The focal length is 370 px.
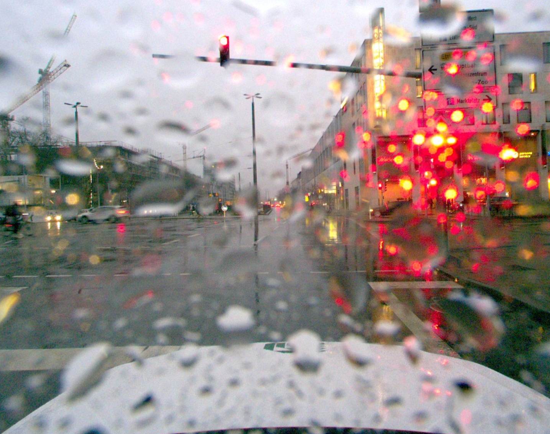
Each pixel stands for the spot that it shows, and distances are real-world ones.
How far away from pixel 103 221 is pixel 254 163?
18.4 meters

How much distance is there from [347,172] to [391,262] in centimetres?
5148

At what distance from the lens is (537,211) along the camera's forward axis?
22.8 meters

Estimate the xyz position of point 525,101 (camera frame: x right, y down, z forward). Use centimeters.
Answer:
(679, -309, 966)

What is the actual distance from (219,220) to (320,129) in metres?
24.1

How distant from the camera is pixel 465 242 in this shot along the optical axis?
39.6ft

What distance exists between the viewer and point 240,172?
131ft

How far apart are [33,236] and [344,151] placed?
49.3 metres

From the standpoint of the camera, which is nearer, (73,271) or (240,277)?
(240,277)

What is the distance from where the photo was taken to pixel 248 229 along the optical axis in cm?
4004

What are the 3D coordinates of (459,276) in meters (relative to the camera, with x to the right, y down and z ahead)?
(3.60, 1.14, 7.15)

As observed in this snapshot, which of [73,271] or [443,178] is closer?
[73,271]

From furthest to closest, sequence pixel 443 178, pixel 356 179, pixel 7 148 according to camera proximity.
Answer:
pixel 7 148, pixel 356 179, pixel 443 178

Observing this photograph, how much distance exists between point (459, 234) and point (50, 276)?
13399 millimetres

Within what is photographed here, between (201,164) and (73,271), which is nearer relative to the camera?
(73,271)

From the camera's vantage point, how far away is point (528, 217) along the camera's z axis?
22.7 m

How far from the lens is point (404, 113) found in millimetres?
10664

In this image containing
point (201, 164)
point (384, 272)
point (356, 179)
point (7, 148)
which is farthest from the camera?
point (7, 148)

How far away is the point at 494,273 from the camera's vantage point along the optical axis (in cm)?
718

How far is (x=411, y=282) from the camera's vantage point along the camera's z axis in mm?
6764

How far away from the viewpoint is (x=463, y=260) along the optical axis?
28.7 ft

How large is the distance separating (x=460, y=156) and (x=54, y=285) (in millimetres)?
45404

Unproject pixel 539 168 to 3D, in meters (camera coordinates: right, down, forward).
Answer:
(33.75, -6.17, 45.93)
